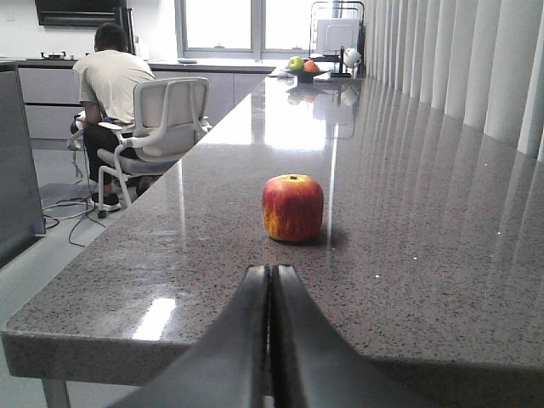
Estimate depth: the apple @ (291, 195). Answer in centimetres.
Somewhere near 42 cm.
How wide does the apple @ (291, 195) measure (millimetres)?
Probably around 61 mm.
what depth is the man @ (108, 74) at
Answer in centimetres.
Looks like 227 cm.
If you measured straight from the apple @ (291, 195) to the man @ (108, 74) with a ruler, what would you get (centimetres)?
Estimated: 216 cm.
